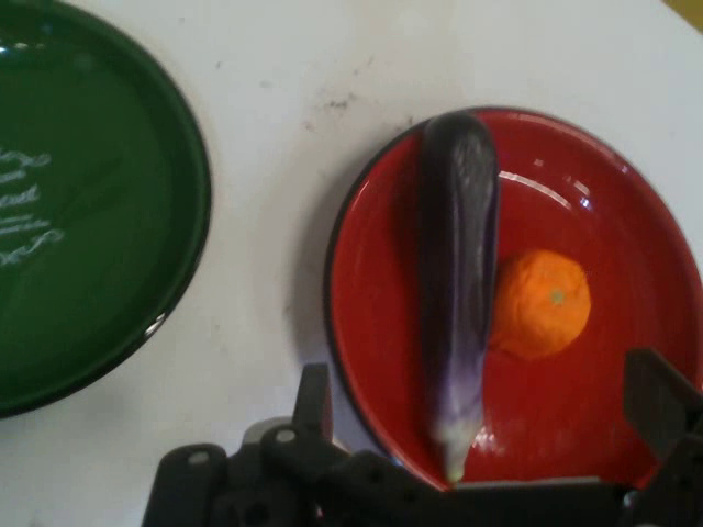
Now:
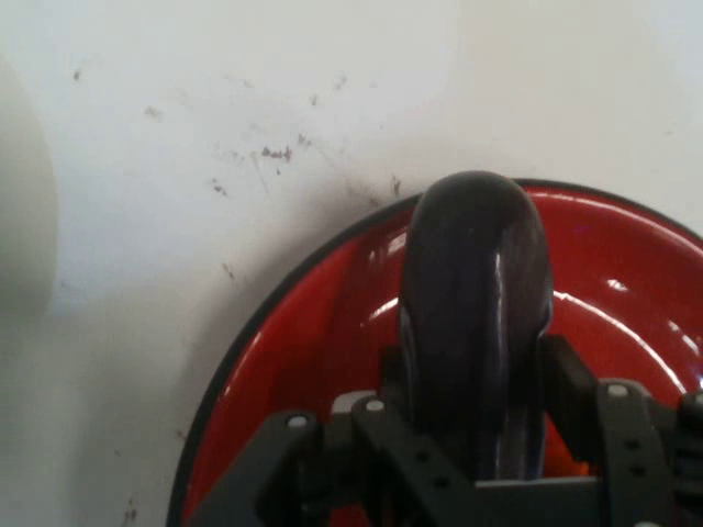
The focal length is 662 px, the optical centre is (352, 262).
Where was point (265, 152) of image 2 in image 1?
[332, 104]
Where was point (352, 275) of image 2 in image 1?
[398, 161]
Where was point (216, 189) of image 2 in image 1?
[306, 127]
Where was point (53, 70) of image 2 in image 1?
[206, 64]
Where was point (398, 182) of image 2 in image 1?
[410, 118]
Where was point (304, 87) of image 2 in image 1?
[348, 65]
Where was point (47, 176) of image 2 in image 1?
[214, 124]
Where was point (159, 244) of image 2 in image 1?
[281, 159]
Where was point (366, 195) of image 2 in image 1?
[393, 125]
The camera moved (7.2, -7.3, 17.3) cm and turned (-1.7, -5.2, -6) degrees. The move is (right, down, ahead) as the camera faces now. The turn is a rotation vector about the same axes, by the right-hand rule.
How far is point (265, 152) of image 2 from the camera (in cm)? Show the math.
Same point in image 1: (332, 104)
Lens distortion: small
Corrected for the turn = (332, 104) rotated by (1.7, 5.2, 6) degrees = (410, 85)
Disparity in x = 410 - 265 = 145 px
Pixels from centre = 410 - 352 = 58 px
Depth = (focal length * move right - pixels from centre * move ahead) / disparity = (662 * 7.2 - 58 * 17.3) / 145 = (4766.4 - 1003.4) / 145 = 3763 / 145 = 26.0 cm
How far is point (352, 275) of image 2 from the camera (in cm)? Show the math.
Same point in image 1: (398, 161)
Lens distortion: small
Corrected for the turn = (398, 161) rotated by (1.7, 5.2, 6) degrees = (471, 148)
Disparity in y = 148 - 275 = -127 px
Pixels from centre = 148 - 262 = -114 px
Depth = (focal length * move down - pixels from centre * move ahead) / disparity = (662 * (-7.3) - (-114) * 17.3) / (-127) = (-4832.6 - (-1972.2)) / (-127) = -2860.4 / (-127) = 22.5 cm
